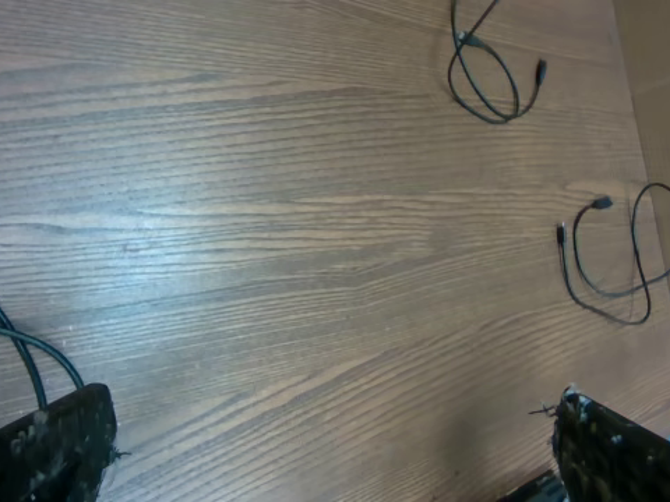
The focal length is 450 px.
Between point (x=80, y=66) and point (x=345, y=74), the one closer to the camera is point (x=80, y=66).
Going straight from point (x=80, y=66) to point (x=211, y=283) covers 20.0 centimetres.
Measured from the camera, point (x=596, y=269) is 68.4 centimetres away.
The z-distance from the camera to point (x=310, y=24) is 47.2 centimetres.
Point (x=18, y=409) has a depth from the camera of 31.0 centimetres.
